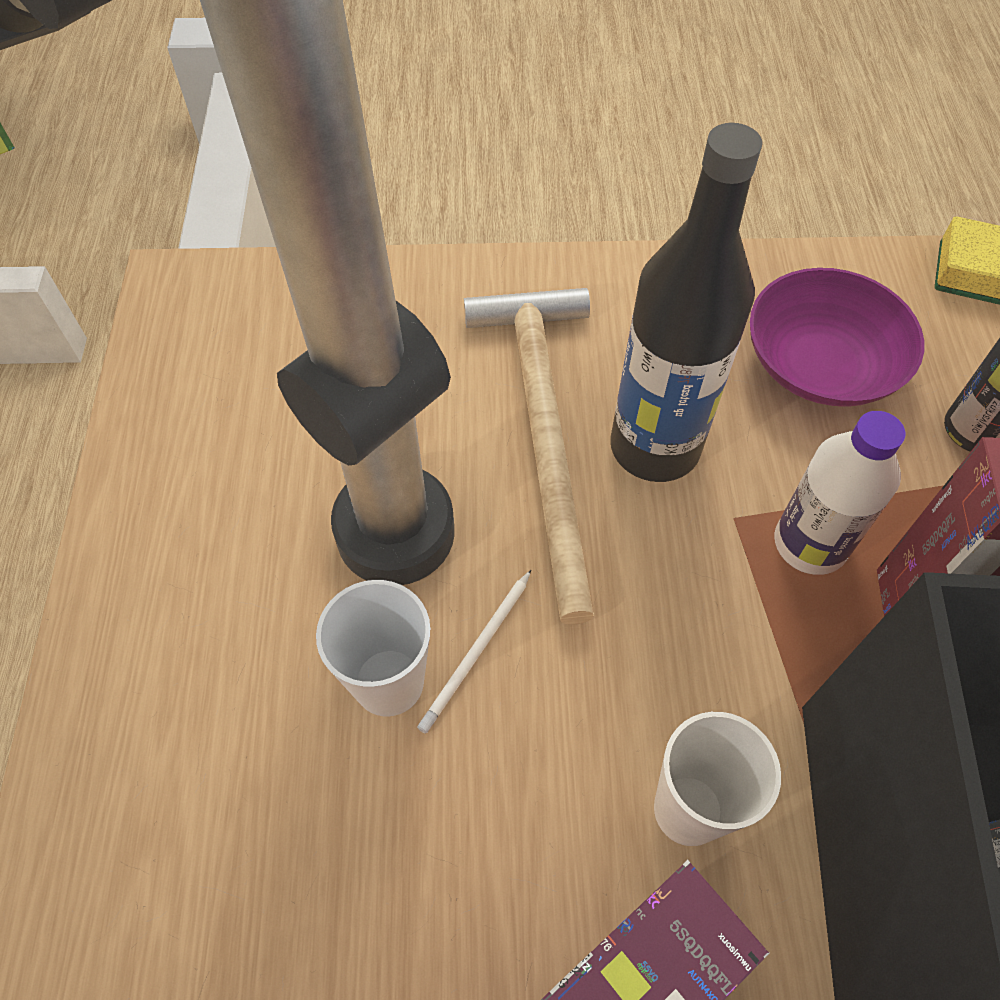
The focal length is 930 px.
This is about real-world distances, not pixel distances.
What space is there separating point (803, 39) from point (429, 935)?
2394 mm

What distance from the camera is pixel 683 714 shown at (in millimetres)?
660

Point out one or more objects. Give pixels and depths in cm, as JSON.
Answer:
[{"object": "bowl", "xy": [835, 336], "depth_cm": 82.8}, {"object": "bottle", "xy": [688, 319], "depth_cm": 59.2}]

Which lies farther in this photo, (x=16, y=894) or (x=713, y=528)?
(x=713, y=528)

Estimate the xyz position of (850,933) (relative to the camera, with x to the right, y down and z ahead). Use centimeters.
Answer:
(20.6, 25.5, 54.9)

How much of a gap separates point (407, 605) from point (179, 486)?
0.838ft

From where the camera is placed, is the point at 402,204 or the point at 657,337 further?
the point at 402,204

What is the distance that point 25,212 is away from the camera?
2026 mm

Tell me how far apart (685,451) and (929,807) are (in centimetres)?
33.4

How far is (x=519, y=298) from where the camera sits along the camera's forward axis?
0.820 m

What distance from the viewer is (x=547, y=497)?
2.375 feet

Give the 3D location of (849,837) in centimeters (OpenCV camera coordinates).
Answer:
(20.9, 20.2, 55.7)

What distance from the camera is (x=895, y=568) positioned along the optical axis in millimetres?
679

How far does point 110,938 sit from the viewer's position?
0.587 metres

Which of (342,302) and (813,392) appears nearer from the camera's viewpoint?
(342,302)

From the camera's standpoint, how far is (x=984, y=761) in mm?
639

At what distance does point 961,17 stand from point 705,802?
2494mm

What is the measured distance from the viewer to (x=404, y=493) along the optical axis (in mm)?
636
